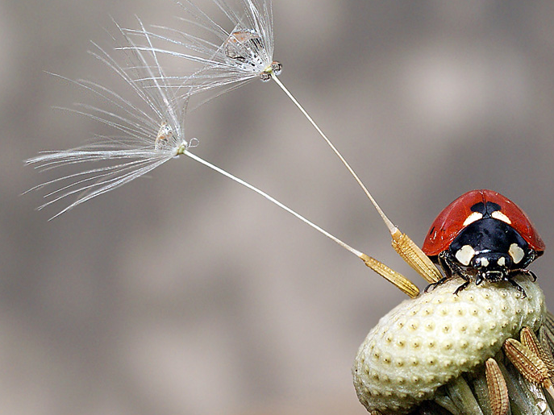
the dandelion seed located at (146, 144) max extent - 2.0 centimeters.
the dandelion seed located at (146, 144) depth value - 5.9 centimeters.
the ladybug located at (483, 240) z-depth - 5.0 centimeters.
the dandelion seed located at (146, 144) real width - 0.9 centimeters.
